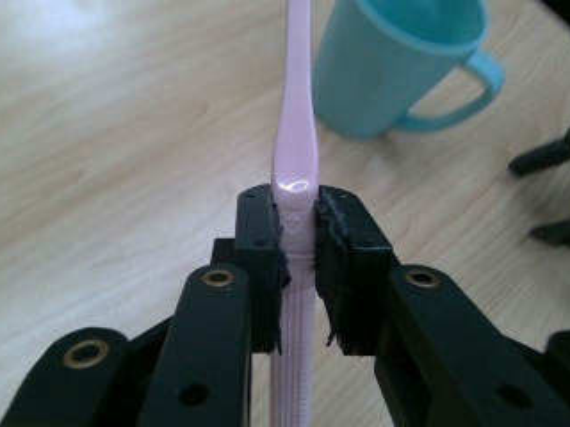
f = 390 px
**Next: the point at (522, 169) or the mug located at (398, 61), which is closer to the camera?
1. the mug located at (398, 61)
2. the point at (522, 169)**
1

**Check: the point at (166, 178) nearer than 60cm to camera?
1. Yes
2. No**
1

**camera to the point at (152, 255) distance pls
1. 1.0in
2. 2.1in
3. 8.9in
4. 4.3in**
3

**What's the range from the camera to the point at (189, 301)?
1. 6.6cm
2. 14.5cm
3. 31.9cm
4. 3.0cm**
1

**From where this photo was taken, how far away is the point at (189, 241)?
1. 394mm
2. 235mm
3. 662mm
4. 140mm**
2

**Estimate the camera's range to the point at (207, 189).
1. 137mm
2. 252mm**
2

